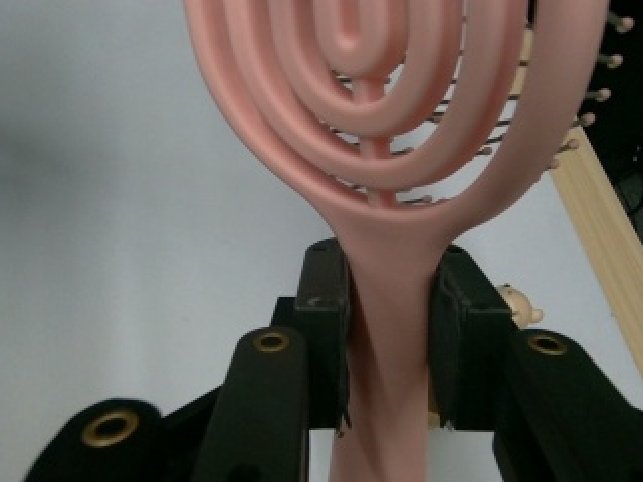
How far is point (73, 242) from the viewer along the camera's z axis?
283 millimetres

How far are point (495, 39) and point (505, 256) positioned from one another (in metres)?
0.32

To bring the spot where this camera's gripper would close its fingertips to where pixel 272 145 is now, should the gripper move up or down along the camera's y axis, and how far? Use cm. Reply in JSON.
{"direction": "up", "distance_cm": 2.6}

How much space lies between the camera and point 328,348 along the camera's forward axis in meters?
0.07

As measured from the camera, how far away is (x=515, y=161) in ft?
0.22

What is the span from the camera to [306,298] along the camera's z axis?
78 millimetres

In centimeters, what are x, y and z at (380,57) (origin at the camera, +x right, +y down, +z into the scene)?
(1.0, -3.0, 7.0)

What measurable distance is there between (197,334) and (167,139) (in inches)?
5.83

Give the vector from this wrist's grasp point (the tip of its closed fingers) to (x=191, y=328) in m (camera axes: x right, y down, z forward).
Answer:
(-0.094, 0.046, 0.165)

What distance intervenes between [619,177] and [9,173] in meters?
1.71

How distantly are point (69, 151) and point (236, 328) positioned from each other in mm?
170

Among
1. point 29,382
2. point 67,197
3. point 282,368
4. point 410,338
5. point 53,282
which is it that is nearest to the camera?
point 282,368

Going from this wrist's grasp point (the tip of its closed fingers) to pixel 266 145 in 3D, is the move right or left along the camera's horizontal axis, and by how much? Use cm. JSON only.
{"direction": "left", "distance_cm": 2.4}

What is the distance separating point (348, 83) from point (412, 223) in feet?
0.09

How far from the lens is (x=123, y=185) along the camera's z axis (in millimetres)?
306

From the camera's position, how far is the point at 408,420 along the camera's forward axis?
0.310 ft

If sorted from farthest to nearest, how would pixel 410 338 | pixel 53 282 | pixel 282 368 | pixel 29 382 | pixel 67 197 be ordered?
1. pixel 67 197
2. pixel 53 282
3. pixel 29 382
4. pixel 410 338
5. pixel 282 368

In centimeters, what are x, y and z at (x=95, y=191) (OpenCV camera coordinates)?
(-15.3, -3.3, 30.0)

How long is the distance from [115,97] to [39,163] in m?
0.07

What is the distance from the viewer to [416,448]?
0.316 ft

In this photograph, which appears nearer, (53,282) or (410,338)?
(410,338)

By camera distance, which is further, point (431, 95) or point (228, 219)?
point (228, 219)

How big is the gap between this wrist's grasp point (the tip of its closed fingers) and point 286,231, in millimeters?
209

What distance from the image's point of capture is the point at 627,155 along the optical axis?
135.8 centimetres

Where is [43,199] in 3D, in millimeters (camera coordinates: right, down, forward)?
(-182, -27, 290)

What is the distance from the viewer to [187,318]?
0.914 feet

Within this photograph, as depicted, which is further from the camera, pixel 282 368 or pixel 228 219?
pixel 228 219
